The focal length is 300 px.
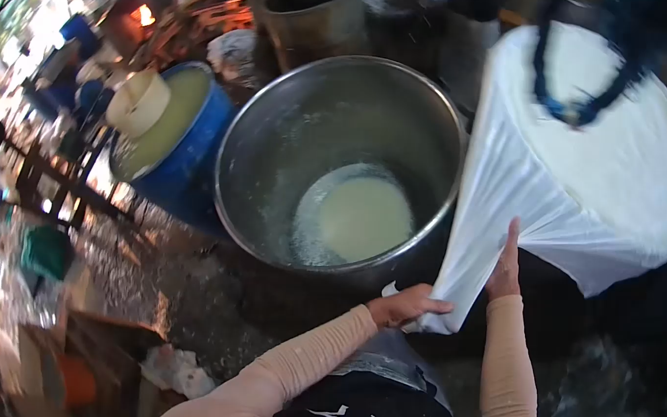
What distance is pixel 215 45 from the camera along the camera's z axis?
5.930 feet

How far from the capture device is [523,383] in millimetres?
328

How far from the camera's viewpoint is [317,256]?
152.3cm

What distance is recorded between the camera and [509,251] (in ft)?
1.570

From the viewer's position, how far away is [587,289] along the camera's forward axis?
615 millimetres

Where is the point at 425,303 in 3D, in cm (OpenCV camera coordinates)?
(15.3, 16.4, 47.9)

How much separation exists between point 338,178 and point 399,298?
1.220 metres

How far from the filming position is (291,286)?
143.5 cm

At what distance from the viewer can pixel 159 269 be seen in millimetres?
1769

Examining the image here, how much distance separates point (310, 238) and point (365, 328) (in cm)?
115.3

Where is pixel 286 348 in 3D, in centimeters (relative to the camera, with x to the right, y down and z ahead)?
(-7.6, 21.4, 42.2)

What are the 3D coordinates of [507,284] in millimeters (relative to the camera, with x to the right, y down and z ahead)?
(308, 142, 463)

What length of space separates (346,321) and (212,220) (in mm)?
1058

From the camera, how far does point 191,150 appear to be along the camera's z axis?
94.1 centimetres

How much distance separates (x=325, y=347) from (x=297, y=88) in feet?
3.321

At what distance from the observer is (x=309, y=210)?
1636mm
